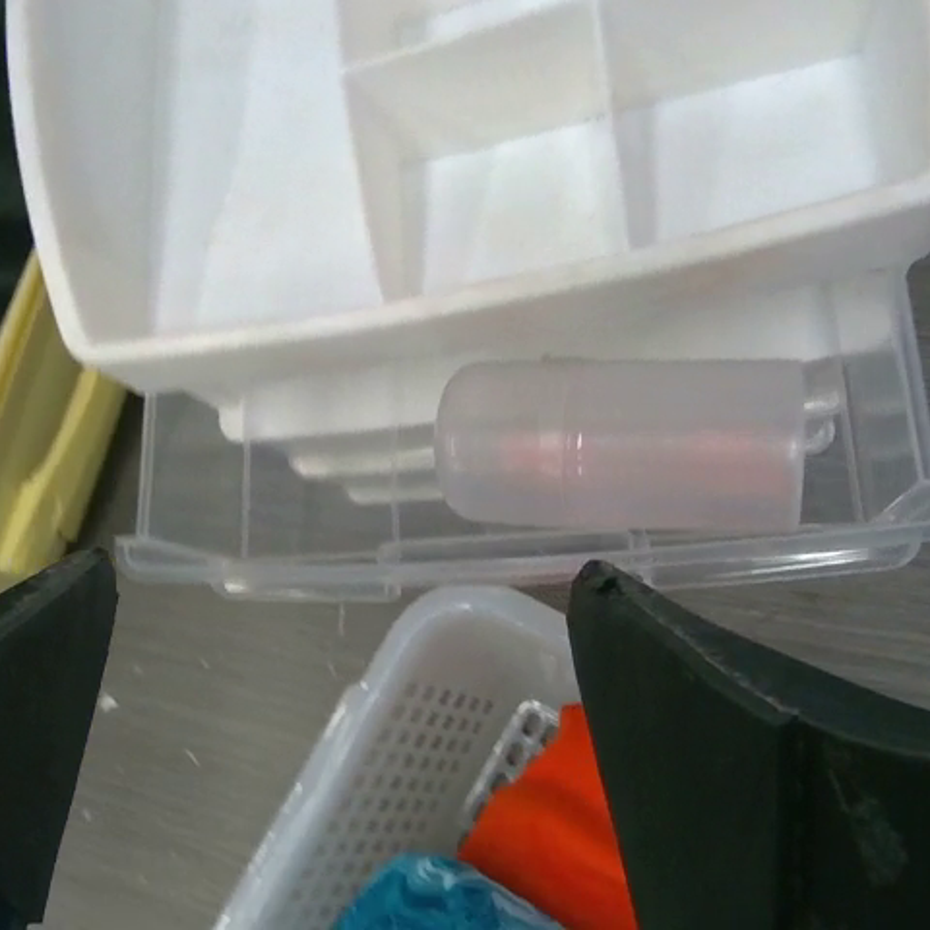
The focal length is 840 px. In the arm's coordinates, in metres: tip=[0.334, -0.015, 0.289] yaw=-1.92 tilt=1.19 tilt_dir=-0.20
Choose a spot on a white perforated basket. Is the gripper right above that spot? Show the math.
White perforated basket: at (475, 650)
Going straight down, the gripper lands at: (523, 656)
Error right in the image ~ -0.019 m
Error up in the image ~ 0.004 m
Image right, in the arm's axes = (cos(yaw), sin(yaw)) = (cos(-1.92), sin(-1.92)) = (-0.342, -0.940)
Image up, in the arm's axes = (-sin(yaw), cos(yaw)) = (0.940, -0.342)
Move = error right * image right + error up * image up = -0.019 * (-0.342, -0.940) + 0.004 * (0.940, -0.342) = (0.010, 0.016) m
Target = tip + move = (0.334, -0.015) + (0.010, 0.016) = (0.344, 0.001) m
Distance to move = sqrt(0.010**2 + 0.016**2) = 0.019 m
Lined up (within 0.02 m)? 0.019 < 0.02, so yes
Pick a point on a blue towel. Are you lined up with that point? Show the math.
Blue towel: at (429, 892)
Going straight down, the gripper lands at: (523, 656)
Error right in the image ~ -0.032 m
Error up in the image ~ -0.081 m
Image right, in the arm's axes = (cos(yaw), sin(yaw)) = (cos(-1.92), sin(-1.92)) = (-0.342, -0.940)
Image up, in the arm's axes = (-sin(yaw), cos(yaw)) = (0.940, -0.342)
Move = error right * image right + error up * image up = -0.032 * (-0.342, -0.940) + (-0.081) * (0.940, -0.342) = (-0.065, 0.058) m
Target = tip + move = (0.334, -0.015) + (-0.065, 0.058) = (0.269, 0.043) m
Distance to move = sqrt((-0.065)**2 + 0.058**2) = 0.087 m
Lined up (within 0.02 m)? 0.087 >= 0.02, so no
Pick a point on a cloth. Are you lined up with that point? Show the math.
Cloth: at (537, 843)
Going straight down, the gripper lands at: (523, 656)
Error right in the image ~ 0.005 m
Error up in the image ~ -0.065 m
Image right, in the arm's axes = (cos(yaw), sin(yaw)) = (cos(-1.92), sin(-1.92)) = (-0.342, -0.940)
Image up, in the arm's axes = (-sin(yaw), cos(yaw)) = (0.940, -0.342)
Move = error right * image right + error up * image up = 0.005 * (-0.342, -0.940) + (-0.065) * (0.940, -0.342) = (-0.063, 0.018) m
Target = tip + move = (0.334, -0.015) + (-0.063, 0.018) = (0.271, 0.003) m
Distance to move = sqrt((-0.063)**2 + 0.018**2) = 0.066 m
Lined up (within 0.02 m)? 0.066 >= 0.02, so no
